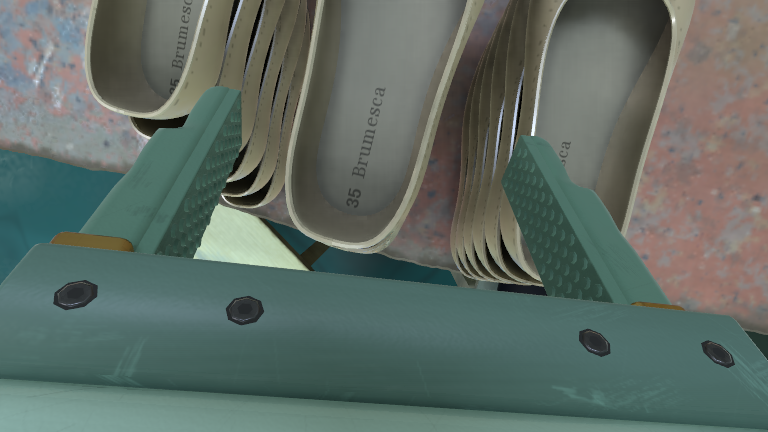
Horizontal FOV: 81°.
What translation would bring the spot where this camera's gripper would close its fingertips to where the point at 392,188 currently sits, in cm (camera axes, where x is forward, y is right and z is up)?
(6.6, 0.5, -1.2)

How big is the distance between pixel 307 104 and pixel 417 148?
5.4 centimetres

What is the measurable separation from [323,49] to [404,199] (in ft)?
0.270

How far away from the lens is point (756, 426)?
0.203 feet

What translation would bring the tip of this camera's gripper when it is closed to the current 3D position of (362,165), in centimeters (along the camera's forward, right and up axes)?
(6.6, -1.0, -0.1)

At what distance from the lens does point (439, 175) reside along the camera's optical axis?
1.417ft

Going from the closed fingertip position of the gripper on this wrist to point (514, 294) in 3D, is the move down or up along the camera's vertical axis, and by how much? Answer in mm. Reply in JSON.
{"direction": "down", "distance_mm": 38}

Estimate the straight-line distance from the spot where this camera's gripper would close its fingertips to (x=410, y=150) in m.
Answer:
0.066

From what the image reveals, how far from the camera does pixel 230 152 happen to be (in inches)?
5.18

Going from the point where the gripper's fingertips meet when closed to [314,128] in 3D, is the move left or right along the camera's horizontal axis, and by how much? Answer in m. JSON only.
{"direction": "left", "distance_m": 0.032}

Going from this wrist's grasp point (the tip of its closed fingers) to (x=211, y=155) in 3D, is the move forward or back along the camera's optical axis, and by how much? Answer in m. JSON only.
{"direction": "back", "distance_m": 0.038}

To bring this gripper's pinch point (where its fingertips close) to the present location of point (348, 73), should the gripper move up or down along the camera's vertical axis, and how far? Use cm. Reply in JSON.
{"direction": "up", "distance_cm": 4.2}

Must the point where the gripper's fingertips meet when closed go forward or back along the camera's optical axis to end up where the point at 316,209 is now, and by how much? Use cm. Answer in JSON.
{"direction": "forward", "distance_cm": 6.0}

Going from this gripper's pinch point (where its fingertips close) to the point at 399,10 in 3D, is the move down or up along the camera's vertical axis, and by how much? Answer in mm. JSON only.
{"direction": "up", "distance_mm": 71}

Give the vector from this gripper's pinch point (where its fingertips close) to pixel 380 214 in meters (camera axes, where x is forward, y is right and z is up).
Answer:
(0.066, -0.001, -0.025)

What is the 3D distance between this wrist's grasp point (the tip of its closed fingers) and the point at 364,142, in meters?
0.066

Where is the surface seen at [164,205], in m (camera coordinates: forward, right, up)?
(0.091, -0.045, 0.002)

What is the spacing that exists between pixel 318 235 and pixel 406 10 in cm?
11.6

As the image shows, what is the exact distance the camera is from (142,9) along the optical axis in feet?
0.811

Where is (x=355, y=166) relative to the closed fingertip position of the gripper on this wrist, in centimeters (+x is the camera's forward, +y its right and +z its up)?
(6.6, -1.3, -0.2)
